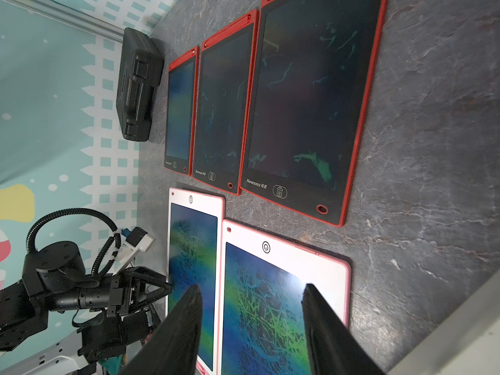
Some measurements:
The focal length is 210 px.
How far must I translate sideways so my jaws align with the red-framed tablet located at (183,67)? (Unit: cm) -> Maybe 14.4 cm to the left.
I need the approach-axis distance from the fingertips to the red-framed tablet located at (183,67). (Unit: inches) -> 16.3 in along the approach axis.
